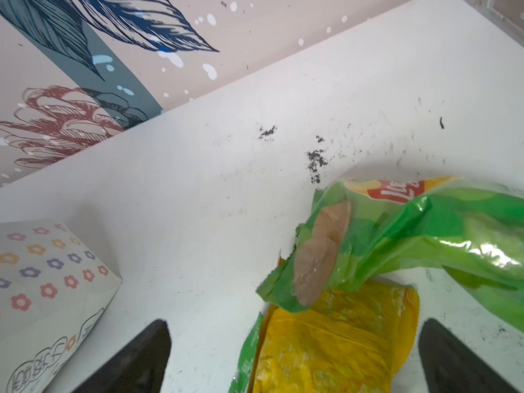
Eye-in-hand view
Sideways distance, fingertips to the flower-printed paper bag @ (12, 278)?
Left 24.8 centimetres
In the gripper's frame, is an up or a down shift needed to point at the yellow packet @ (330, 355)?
Down
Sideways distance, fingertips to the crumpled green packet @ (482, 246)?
Right 8.1 centimetres
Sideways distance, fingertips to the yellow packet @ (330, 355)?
Right 2.3 centimetres
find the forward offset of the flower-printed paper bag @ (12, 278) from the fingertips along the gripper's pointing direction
10.0 centimetres
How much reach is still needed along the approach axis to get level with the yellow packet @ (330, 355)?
4.1 centimetres
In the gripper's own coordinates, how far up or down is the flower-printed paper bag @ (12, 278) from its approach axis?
Down 7.7 centimetres
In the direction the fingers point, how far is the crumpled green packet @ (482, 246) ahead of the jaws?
2.6 centimetres
